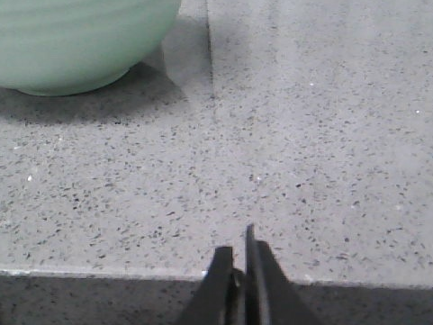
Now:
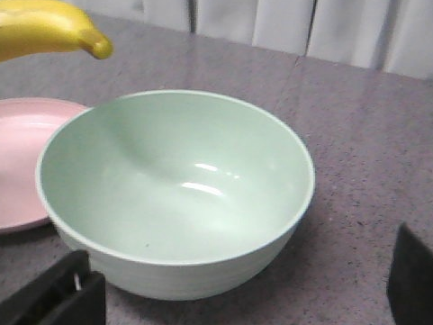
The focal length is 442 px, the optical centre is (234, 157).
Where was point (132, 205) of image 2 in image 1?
hidden
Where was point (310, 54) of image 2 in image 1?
out of view
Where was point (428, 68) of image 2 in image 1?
out of view
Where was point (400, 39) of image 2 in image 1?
out of view
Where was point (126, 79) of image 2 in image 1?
out of view
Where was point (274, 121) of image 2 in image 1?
out of view
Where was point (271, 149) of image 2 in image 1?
out of view
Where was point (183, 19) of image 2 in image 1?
out of view
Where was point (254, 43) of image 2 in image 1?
out of view
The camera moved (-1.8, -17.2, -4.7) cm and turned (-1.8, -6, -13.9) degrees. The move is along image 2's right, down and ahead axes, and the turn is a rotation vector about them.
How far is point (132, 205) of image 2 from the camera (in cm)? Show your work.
Match in image 1: hidden, so can't triangulate
Depth by eye ~ 39.2 cm
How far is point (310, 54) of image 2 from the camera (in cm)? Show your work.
Match in image 1: out of view, so can't triangulate
Depth by eye ~ 71.7 cm
